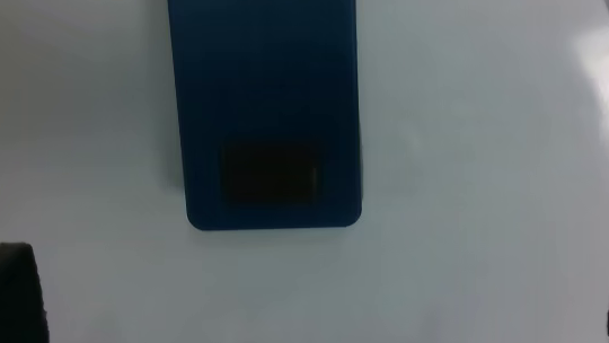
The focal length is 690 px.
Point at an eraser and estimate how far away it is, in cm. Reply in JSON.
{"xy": [259, 43], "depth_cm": 19.6}
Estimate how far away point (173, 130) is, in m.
0.226
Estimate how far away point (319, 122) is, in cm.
20.0
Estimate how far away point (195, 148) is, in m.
0.203
